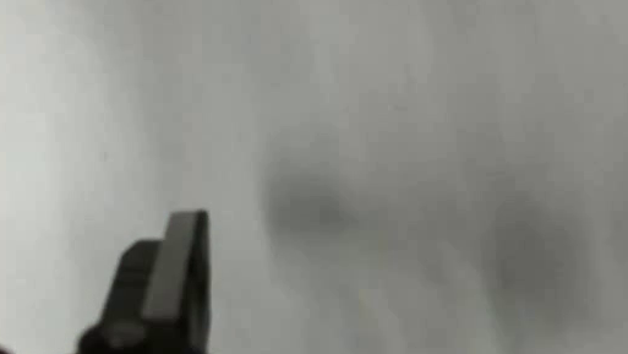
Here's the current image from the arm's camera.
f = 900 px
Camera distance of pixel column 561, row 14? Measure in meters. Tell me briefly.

Its depth is about 0.168 m.

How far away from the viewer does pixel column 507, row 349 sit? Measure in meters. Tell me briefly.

0.189 m or so.

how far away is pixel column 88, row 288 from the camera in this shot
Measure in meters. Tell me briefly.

Around 0.192 m.

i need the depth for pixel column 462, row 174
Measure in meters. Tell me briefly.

I'd estimate 0.178 m.

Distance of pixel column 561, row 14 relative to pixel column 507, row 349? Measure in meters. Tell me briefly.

Just about 0.070 m.

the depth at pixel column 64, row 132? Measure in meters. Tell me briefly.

It's about 0.182 m away.

